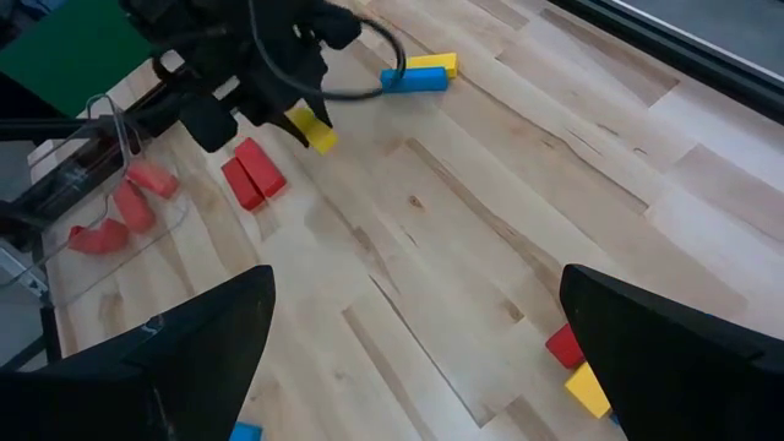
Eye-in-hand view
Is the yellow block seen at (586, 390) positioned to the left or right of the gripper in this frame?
right
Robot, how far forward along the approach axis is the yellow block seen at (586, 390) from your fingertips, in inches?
4.9 inches
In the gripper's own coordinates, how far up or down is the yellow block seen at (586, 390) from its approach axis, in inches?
6.2 inches down
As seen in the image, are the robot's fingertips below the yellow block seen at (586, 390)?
no
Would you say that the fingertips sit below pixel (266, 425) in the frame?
no
